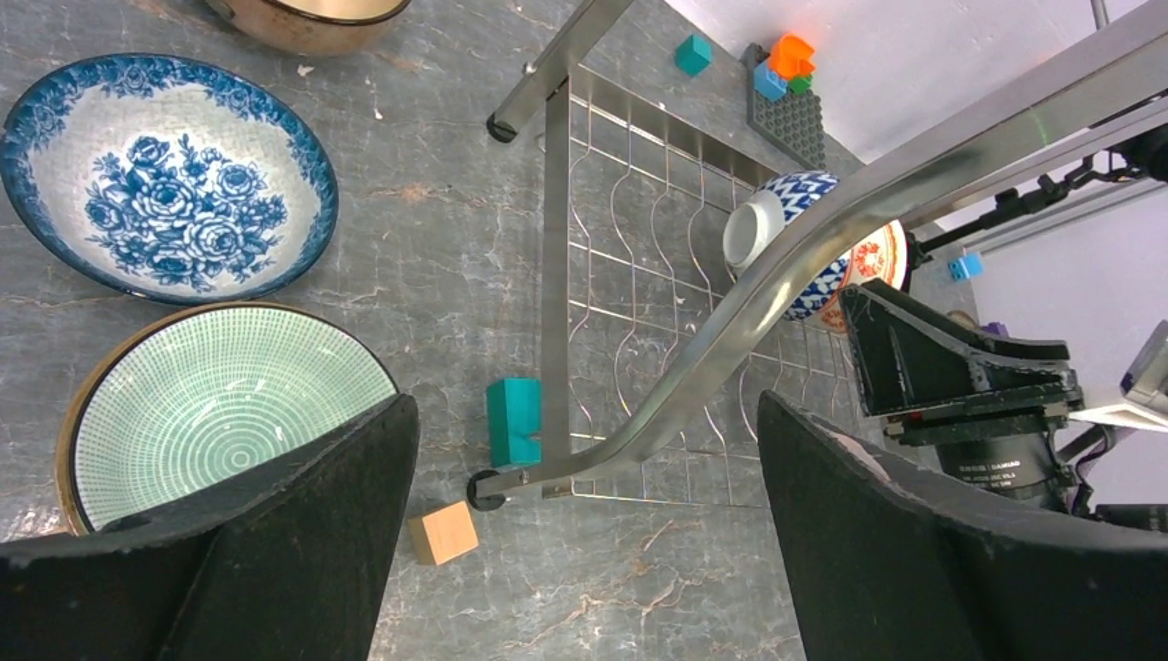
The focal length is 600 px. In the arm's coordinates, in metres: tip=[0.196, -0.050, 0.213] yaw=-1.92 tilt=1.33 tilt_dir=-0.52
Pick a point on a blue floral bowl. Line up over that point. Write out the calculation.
Blue floral bowl: at (168, 175)
Spot straight below the gripper: (356, 496)
Error right in the image: about -0.114 m
Error up in the image: about 0.143 m
Image right, in the arm's axes = (cos(yaw), sin(yaw)) = (cos(-1.92), sin(-1.92)) = (-0.342, -0.940)
Image up, in the arm's axes = (-sin(yaw), cos(yaw)) = (0.940, -0.342)
Move = error right * image right + error up * image up = -0.114 * (-0.342, -0.940) + 0.143 * (0.940, -0.342) = (0.173, 0.058) m
New position = tip + move = (0.196, -0.050) + (0.173, 0.058) = (0.369, 0.008) m
Distance to move = sqrt(0.173^2 + 0.058^2) = 0.182 m
Already lined up (within 0.02 m)? 0.182 >= 0.02, so no
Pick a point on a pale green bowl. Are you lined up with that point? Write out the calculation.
Pale green bowl: at (241, 378)
Spot straight below the gripper: (356, 496)
Error right in the image: about -0.065 m
Error up in the image: about 0.042 m
Image right, in the arm's axes = (cos(yaw), sin(yaw)) = (cos(-1.92), sin(-1.92)) = (-0.342, -0.940)
Image up, in the arm's axes = (-sin(yaw), cos(yaw)) = (0.940, -0.342)
Move = error right * image right + error up * image up = -0.065 * (-0.342, -0.940) + 0.042 * (0.940, -0.342) = (0.062, 0.047) m
New position = tip + move = (0.196, -0.050) + (0.062, 0.047) = (0.258, -0.003) m
Distance to move = sqrt(0.062^2 + 0.047^2) = 0.078 m
Lined up (within 0.02 m)? 0.078 >= 0.02, so no
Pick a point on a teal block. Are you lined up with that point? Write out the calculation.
Teal block: at (513, 393)
Spot straight below the gripper: (356, 496)
Error right in the image: about 0.075 m
Error up in the image: about 0.062 m
Image right, in the arm's axes = (cos(yaw), sin(yaw)) = (cos(-1.92), sin(-1.92)) = (-0.342, -0.940)
Image up, in the arm's axes = (-sin(yaw), cos(yaw)) = (0.940, -0.342)
Move = error right * image right + error up * image up = 0.075 * (-0.342, -0.940) + 0.062 * (0.940, -0.342) = (0.033, -0.092) m
New position = tip + move = (0.196, -0.050) + (0.033, -0.092) = (0.229, -0.142) m
Distance to move = sqrt(0.033^2 + (-0.092)^2) = 0.098 m
Lined up (within 0.02 m)? 0.098 >= 0.02, so no
